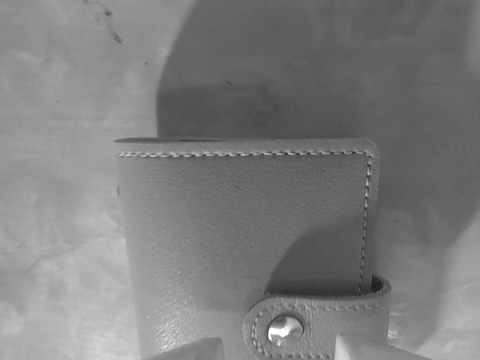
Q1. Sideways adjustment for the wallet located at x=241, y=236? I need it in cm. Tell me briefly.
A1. Looks like 1.0 centimeters to the left.

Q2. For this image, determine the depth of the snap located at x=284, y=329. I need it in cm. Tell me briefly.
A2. I'd estimate 10.6 centimeters.

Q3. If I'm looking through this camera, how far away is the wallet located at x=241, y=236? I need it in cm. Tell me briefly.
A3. The wallet located at x=241, y=236 sits about 10.2 centimeters away.

